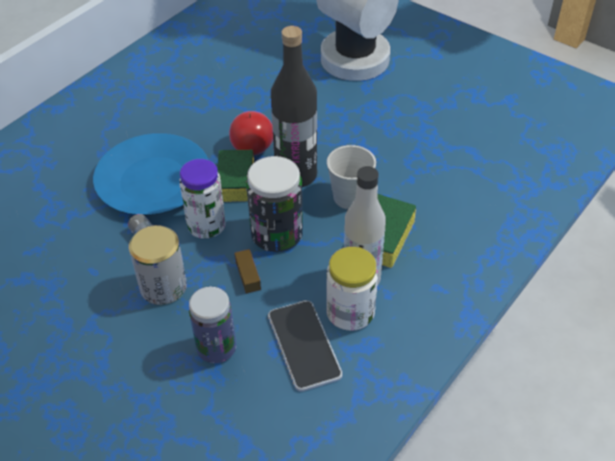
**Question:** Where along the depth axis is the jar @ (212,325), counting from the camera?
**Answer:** It's roughly 1.15 m from the lens.

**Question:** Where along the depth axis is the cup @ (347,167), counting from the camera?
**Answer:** It's roughly 1.44 m from the lens.

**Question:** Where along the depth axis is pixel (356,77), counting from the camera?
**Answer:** It's roughly 1.65 m from the lens.

